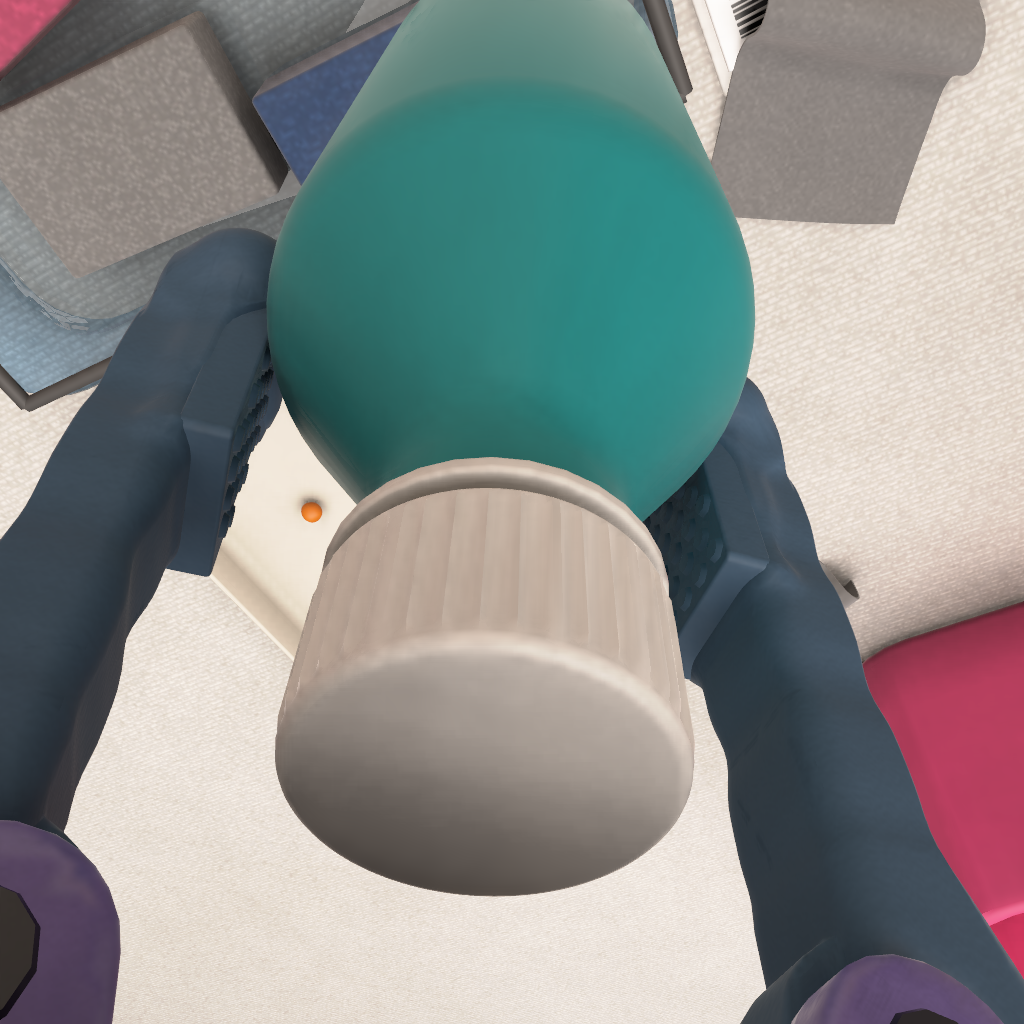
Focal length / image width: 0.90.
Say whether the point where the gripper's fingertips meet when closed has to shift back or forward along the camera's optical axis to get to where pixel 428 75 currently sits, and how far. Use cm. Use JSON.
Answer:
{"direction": "back", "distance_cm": 3.4}

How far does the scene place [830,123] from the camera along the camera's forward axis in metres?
0.348

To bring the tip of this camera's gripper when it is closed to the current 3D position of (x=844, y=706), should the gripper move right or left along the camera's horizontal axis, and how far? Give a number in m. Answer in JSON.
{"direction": "right", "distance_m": 0.040}

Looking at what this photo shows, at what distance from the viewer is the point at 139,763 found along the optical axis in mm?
592

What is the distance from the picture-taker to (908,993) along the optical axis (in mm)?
68

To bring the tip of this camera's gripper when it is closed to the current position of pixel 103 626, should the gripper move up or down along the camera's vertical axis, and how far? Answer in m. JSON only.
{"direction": "down", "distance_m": 0.026}

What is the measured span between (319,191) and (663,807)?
0.069 m

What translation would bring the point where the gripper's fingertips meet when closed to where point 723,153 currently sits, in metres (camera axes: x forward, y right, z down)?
(0.219, 0.087, -0.120)

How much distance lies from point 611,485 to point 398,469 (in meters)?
0.018

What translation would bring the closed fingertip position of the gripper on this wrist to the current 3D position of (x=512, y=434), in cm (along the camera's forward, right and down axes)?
(-6.0, 0.6, 1.1)

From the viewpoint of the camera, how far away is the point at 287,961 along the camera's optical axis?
0.765 metres

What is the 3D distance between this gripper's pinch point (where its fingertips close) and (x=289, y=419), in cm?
30.7

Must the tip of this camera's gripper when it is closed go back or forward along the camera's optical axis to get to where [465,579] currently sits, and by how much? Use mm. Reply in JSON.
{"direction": "back", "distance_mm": 78}

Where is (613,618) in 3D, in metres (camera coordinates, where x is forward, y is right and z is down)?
(0.057, 0.006, 0.007)

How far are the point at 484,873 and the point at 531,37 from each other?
9.3 cm

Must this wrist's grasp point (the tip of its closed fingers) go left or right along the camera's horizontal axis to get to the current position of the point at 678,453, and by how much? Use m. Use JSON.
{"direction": "right", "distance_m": 0.022}

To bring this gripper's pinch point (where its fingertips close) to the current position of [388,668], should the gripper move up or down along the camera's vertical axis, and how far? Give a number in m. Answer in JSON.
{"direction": "down", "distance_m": 0.026}

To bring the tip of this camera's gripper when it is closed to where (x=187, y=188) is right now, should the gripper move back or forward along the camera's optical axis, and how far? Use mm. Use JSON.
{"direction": "forward", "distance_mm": 198}

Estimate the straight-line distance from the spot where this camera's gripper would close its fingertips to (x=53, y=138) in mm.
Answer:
266

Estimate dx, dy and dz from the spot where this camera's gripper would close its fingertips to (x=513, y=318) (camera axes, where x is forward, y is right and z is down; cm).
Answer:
(-5.4, 0.6, 0.0)
